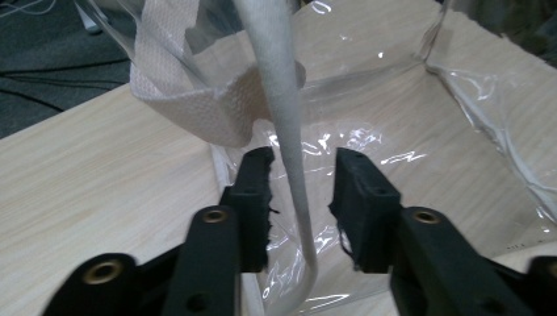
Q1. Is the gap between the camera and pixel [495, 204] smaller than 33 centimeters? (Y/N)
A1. Y.

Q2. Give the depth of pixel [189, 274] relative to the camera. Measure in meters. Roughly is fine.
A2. 0.05

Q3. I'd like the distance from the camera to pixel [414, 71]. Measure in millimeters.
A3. 305

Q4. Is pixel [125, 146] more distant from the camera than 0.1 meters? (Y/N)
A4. Y.

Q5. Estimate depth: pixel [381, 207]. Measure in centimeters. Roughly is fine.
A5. 8

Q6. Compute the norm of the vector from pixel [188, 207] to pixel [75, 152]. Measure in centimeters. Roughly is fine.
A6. 12

